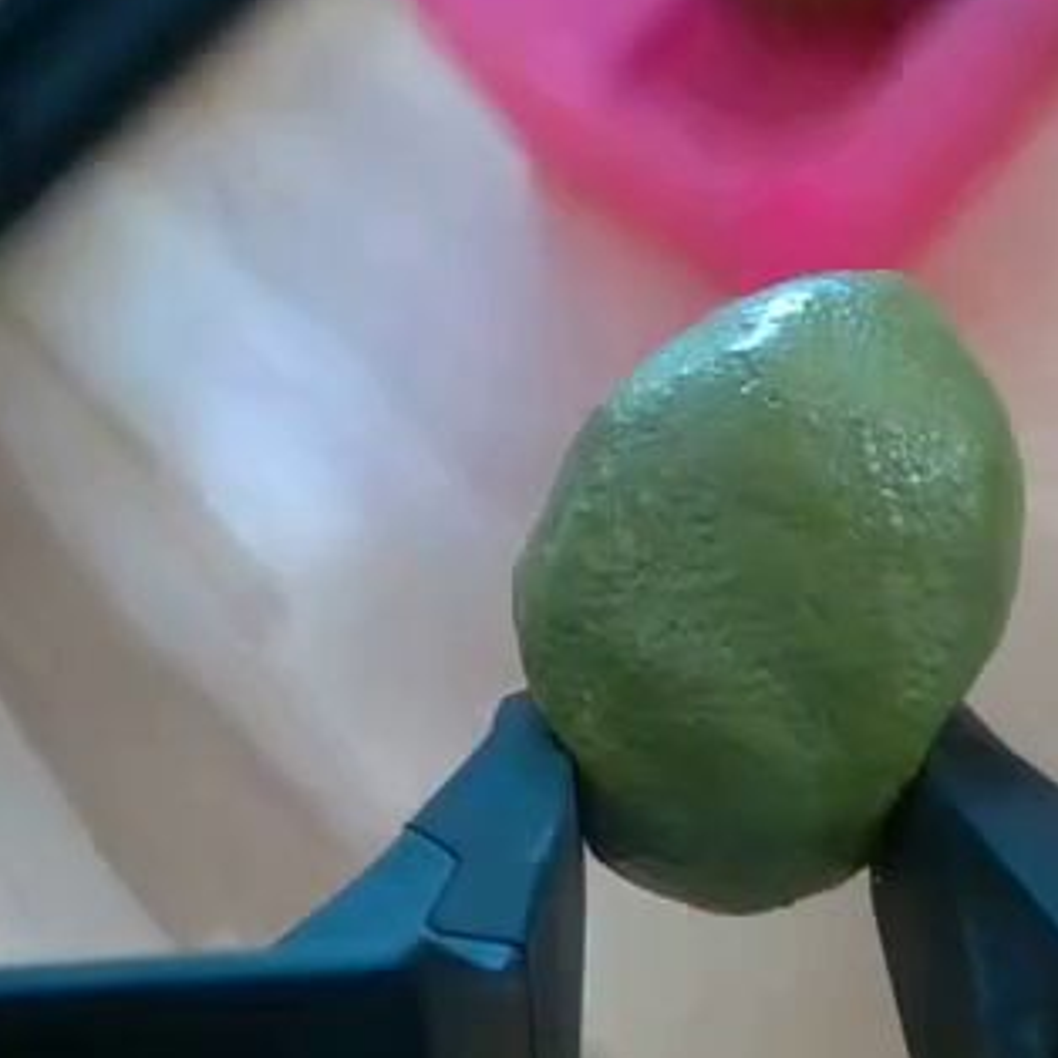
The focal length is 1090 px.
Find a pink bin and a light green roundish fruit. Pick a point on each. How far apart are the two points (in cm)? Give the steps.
Pink bin: at (847, 166), depth ≈ 18.7 cm
Light green roundish fruit: at (773, 557), depth ≈ 8.4 cm
Gap across the image ≈ 7.1 cm
Depth gap = 18.7 − 8.4 = 10.3 cm
Distance = √(gap across the image² + depth gap²) = √(7.1² + 10.3²) = 12.5 cm
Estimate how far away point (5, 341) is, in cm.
31.6
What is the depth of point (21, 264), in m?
0.327
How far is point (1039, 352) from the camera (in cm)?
23.1
